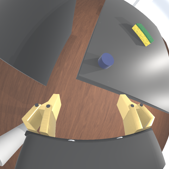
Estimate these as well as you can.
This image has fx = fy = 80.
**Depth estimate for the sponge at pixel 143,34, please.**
Roughly 223 mm from the viewpoint.

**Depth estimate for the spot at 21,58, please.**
Roughly 294 mm from the viewpoint.

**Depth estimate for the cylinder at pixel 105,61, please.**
Roughly 157 mm from the viewpoint.

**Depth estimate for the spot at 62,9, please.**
Roughly 435 mm from the viewpoint.

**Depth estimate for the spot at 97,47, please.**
Roughly 184 mm from the viewpoint.

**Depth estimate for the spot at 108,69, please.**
Roughly 180 mm from the viewpoint.

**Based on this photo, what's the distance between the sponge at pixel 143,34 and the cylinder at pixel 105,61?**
Roughly 269 mm.

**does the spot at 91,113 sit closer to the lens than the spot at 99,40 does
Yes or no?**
no

